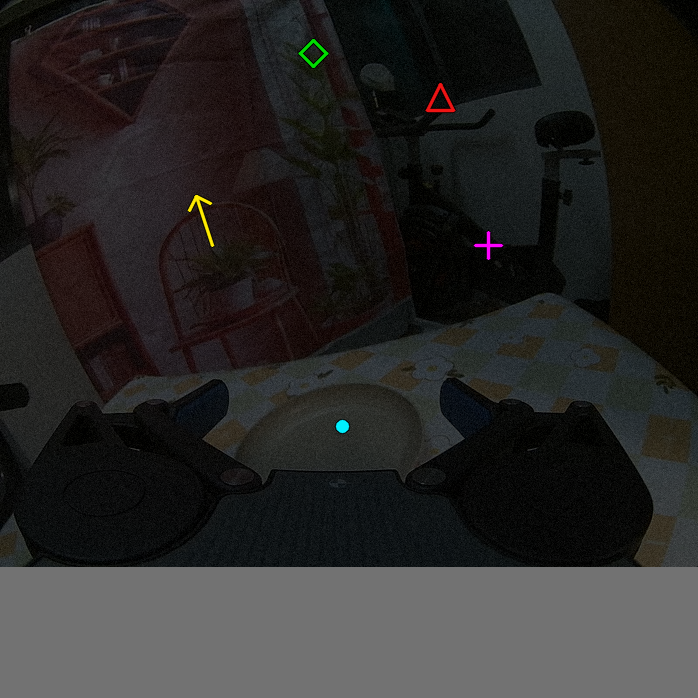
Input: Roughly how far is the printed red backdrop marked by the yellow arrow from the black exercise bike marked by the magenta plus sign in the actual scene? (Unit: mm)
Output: 925 mm.
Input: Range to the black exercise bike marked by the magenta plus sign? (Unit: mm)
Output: 973 mm.
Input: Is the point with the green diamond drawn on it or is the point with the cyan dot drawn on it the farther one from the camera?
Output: The point with the green diamond drawn on it.
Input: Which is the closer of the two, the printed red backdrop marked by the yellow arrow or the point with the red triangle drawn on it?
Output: The printed red backdrop marked by the yellow arrow.
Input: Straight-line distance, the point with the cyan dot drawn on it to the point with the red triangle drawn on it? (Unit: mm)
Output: 1619 mm.
